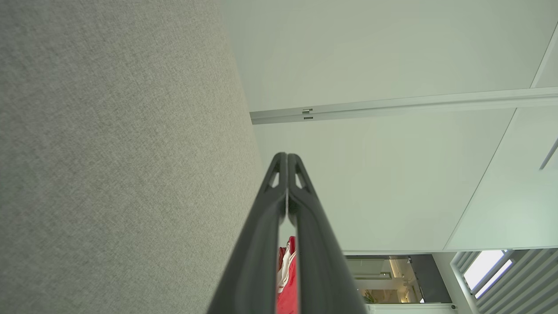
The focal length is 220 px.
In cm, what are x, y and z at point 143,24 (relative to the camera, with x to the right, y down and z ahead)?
(-10.5, -10.3, 15.9)

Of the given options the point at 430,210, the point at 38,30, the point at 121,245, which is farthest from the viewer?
the point at 430,210

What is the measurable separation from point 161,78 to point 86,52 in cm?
6.1

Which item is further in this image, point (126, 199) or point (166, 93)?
point (166, 93)

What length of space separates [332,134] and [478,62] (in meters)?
0.489

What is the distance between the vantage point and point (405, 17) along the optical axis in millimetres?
574

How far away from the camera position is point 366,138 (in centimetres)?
82.2

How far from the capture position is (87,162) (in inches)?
4.89

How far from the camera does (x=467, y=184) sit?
910 millimetres

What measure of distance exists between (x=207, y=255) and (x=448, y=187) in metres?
1.056

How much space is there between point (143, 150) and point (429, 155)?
96.6 cm

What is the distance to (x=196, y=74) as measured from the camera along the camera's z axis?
23.0 cm

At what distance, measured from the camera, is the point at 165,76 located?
0.599ft

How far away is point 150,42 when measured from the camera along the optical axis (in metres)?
0.166

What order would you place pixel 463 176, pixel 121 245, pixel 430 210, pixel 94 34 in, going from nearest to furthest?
1. pixel 94 34
2. pixel 121 245
3. pixel 463 176
4. pixel 430 210

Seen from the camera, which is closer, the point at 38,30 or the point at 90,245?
the point at 38,30

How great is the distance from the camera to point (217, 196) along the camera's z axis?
27.0 cm

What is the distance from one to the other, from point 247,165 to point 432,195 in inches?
37.14

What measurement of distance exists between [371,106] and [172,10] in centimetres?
69.1

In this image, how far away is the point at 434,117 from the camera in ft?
2.448

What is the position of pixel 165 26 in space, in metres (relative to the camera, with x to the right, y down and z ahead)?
(-0.100, -0.115, 0.181)

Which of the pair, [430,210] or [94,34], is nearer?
[94,34]

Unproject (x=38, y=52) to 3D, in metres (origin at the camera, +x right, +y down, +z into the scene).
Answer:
(-0.120, -0.052, 0.098)
